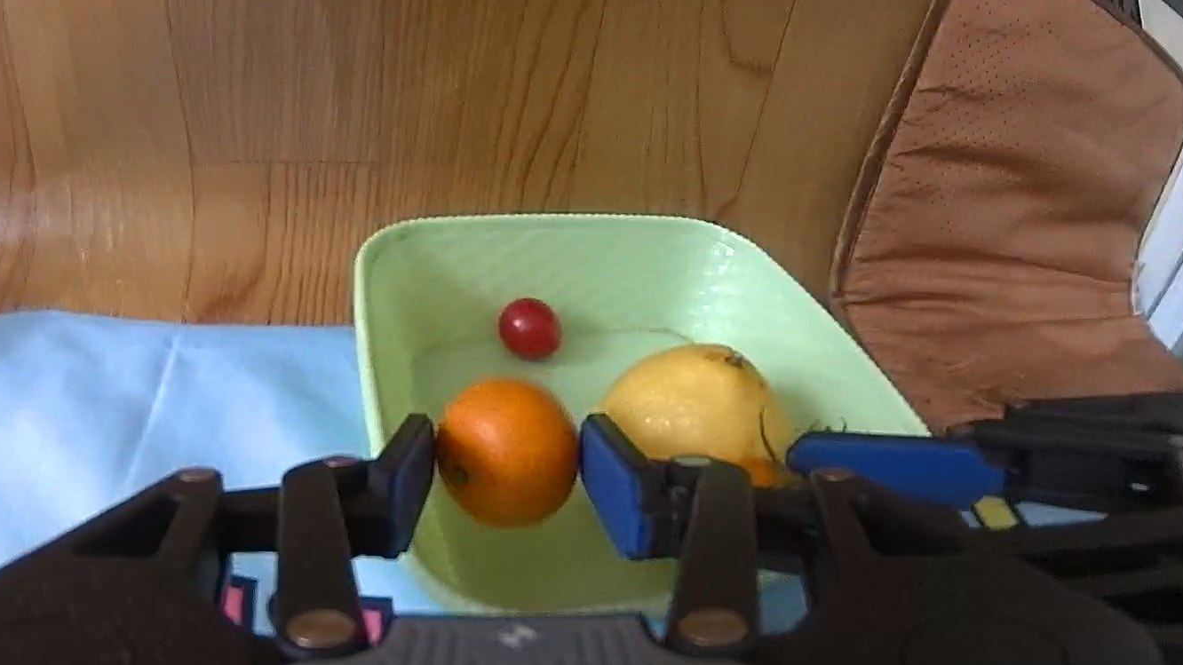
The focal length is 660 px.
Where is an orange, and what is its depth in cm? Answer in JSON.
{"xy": [505, 450], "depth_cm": 13.8}
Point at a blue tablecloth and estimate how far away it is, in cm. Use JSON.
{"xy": [57, 404], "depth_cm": 20.7}
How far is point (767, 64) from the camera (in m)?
0.28
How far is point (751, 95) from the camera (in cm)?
29.2
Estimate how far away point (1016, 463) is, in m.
0.12
